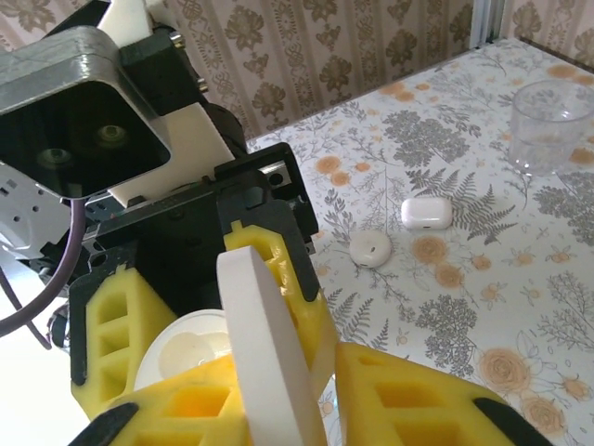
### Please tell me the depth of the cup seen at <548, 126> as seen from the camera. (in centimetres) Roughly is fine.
about 39 cm

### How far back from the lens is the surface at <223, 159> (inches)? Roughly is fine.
about 6 in

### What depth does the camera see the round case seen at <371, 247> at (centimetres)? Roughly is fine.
about 42 cm

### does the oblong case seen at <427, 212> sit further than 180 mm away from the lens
yes

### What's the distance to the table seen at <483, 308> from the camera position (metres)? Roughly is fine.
about 0.37 m

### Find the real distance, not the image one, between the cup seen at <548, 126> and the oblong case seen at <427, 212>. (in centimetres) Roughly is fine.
about 16 cm

